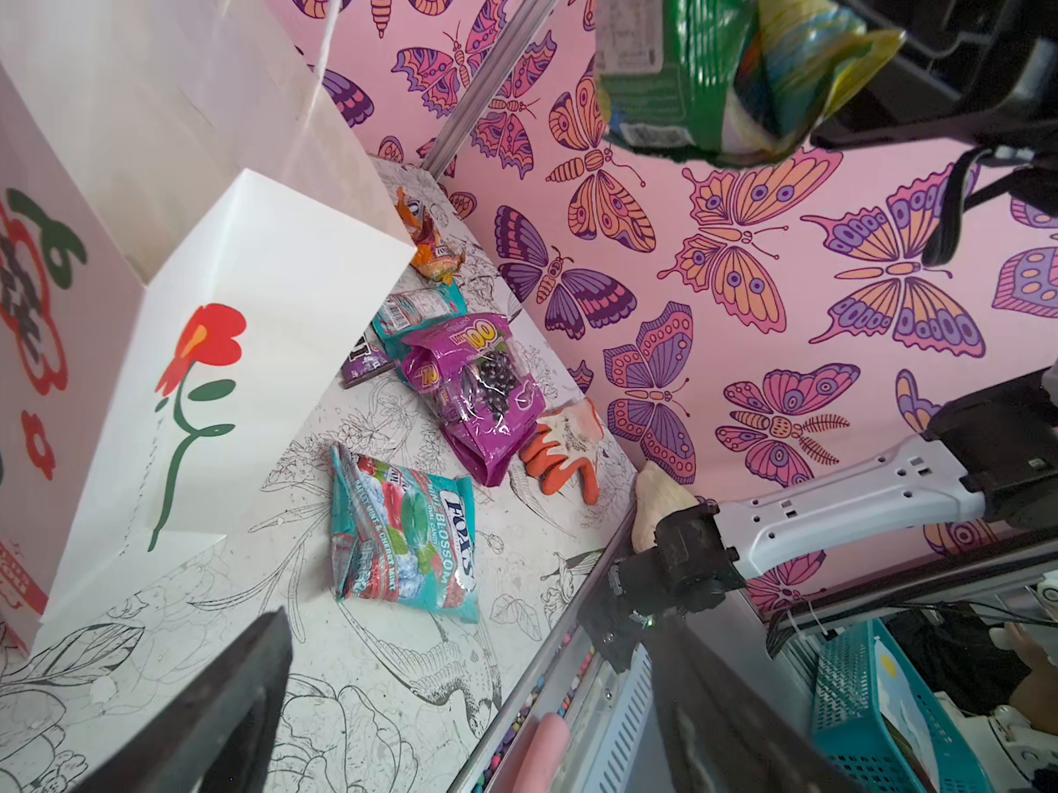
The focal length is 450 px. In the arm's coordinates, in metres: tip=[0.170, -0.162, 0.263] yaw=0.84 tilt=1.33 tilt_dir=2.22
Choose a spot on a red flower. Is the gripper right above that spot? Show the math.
Red flower: pixel (208, 344)
Spot straight below the gripper: (185, 782)
Gap right in the picture ≈ -0.077 m (as if seen from straight overhead; perspective puts the point's pixel right of the landing spot)
Gap up in the picture ≈ 0.090 m
Picture right, in the arm's axes = (cos(yaw), sin(yaw)) = (cos(0.84), sin(0.84)) = (0.667, 0.745)
Picture up, in the arm's axes = (-sin(yaw), cos(yaw)) = (-0.745, 0.667)
Move = gap right × picture right + gap up × picture up = -0.077 × (0.667, 0.745) + 0.090 × (-0.745, 0.667) = (-0.118, 0.003) m
Goal = tip + move = (0.170, -0.162) + (-0.118, 0.003) = (0.052, -0.159) m
Length of the move = √((-0.118)² + 0.003²) = 0.118 m
Lined up (within 0.02 m)? 0.118 ≥ 0.02, so no
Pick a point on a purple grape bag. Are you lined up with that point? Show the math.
Purple grape bag: pixel (464, 367)
Spot straight below the gripper: (185, 782)
Gap right in the picture ≈ 0.123 m
Gap up in the picture ≈ 0.325 m
Picture right, in the arm's axes = (cos(yaw), sin(yaw)) = (cos(0.84), sin(0.84)) = (0.667, 0.745)
Picture up, in the arm's axes = (-sin(yaw), cos(yaw)) = (-0.745, 0.667)
Move = gap right × picture right + gap up × picture up = 0.123 × (0.667, 0.745) + 0.325 × (-0.745, 0.667) = (-0.160, 0.308) m
Goal = tip + move = (0.170, -0.162) + (-0.160, 0.308) = (0.010, 0.146) m
Length of the move = √((-0.160)² + 0.308²) = 0.347 m
Lined up (within 0.02 m)? 0.347 ≥ 0.02, so no
